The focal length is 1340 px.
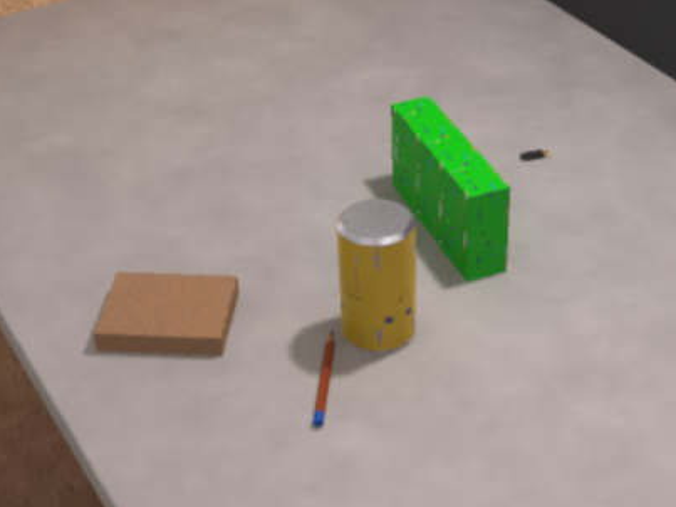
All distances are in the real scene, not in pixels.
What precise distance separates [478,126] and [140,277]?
1.435 ft

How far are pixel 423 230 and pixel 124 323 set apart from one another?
1.022 feet

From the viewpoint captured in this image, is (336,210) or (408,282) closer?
(408,282)

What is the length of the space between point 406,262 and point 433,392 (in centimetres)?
11.1

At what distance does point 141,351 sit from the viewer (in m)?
1.180

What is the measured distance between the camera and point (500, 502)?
102.1 centimetres

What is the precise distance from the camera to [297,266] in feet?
4.182

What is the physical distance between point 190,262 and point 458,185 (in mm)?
272

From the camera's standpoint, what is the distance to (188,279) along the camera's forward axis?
1.230 metres

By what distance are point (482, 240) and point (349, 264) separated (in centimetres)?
16.0

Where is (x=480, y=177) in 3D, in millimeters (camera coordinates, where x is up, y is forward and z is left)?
(69, 1211, -129)

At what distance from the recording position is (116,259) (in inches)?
50.98

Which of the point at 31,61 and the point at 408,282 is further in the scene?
the point at 31,61

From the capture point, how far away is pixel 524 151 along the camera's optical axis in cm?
142.1

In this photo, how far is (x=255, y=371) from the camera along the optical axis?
1.155 m

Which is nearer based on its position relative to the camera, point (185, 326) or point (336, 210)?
point (185, 326)

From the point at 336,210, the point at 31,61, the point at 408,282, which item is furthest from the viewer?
the point at 31,61

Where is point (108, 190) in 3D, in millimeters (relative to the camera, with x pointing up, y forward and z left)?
(65, 1392, 236)

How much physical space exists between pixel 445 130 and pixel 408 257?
0.204 meters

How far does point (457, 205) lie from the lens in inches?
47.97

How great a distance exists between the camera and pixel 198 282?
1.225m

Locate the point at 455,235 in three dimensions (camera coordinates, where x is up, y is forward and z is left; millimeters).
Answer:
(16, 1242, -109)

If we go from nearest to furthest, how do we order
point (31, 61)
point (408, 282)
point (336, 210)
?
point (408, 282) → point (336, 210) → point (31, 61)
